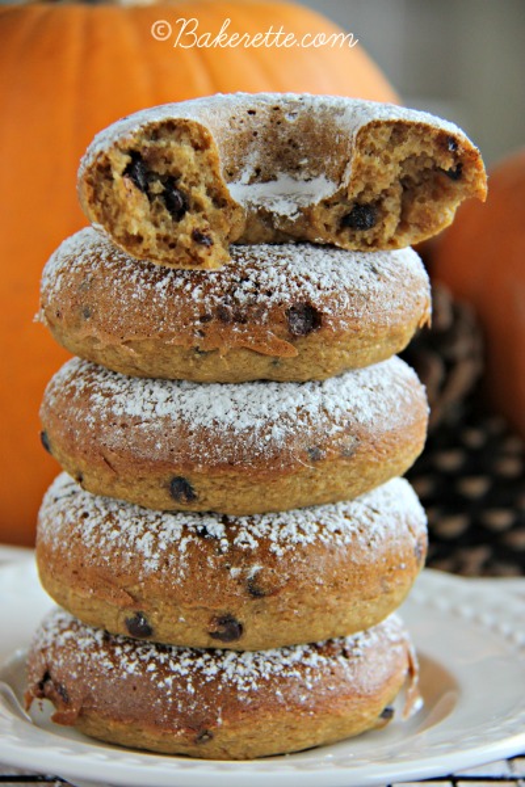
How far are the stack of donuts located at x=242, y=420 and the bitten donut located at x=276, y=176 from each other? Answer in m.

0.051 m.

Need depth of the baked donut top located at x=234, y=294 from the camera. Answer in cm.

30.4 cm.

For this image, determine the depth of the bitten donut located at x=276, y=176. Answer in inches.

12.5 in.

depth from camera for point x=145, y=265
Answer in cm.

31.0 cm.

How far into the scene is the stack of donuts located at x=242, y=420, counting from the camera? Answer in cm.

30.8 cm.

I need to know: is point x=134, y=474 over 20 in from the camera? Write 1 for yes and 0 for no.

0

